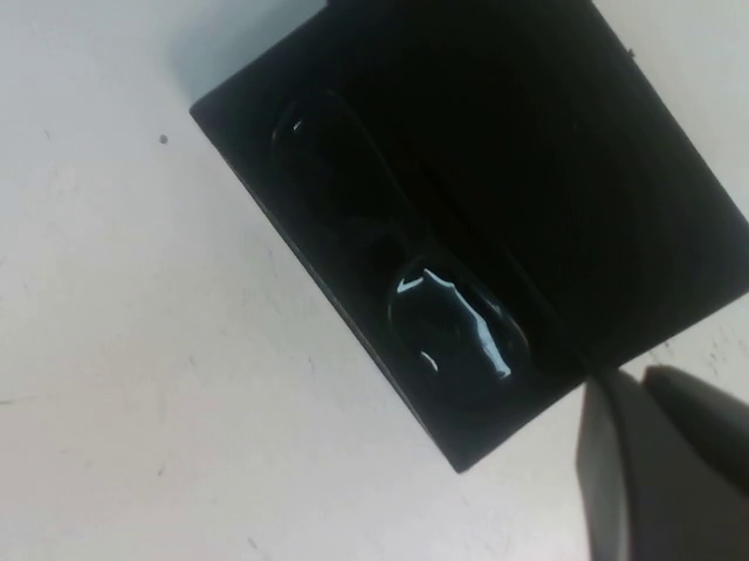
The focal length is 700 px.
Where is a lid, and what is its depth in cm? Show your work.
Pixel: (562, 164)
Endpoints: (330, 301), (640, 71)
Span in the image = √((640 - 330)² + (301 - 71)²) = 386 px
Real span ≈ 13.3 cm
Depth = focal length · real span / span in the image = 700 · 13.3 / 386 = 24.1 cm
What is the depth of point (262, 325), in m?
0.287
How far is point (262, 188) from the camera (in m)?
0.253
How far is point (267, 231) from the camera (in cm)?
28.7
